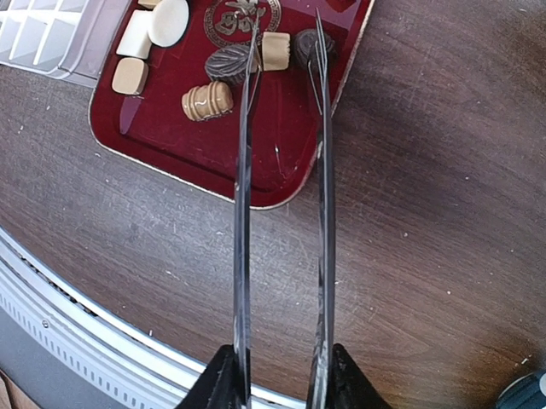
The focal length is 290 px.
Operator: If air were blown at the tray at column 147, row 128 from the photo's middle outward, which way would the tray at column 147, row 128 be pushed, right or left?
Robot: left
Operator: If the tray at column 147, row 128 were pushed directly toward the centre of the photo, which way would it move in the image, left or right?
Robot: right
